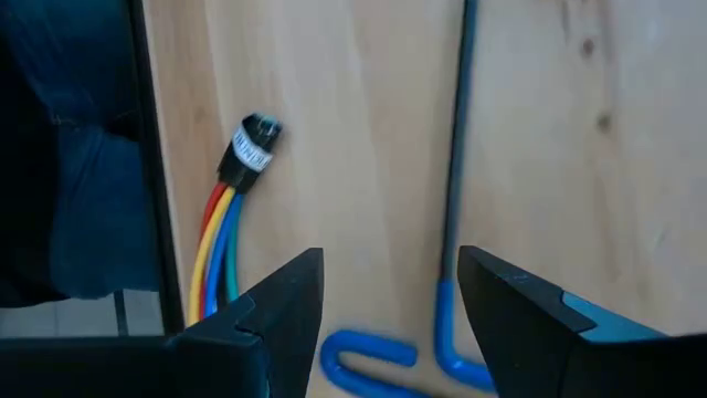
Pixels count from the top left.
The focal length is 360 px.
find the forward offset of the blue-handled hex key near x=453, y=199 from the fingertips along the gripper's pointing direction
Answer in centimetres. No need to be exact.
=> Approximately 4 cm.
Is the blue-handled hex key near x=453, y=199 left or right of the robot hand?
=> Right.
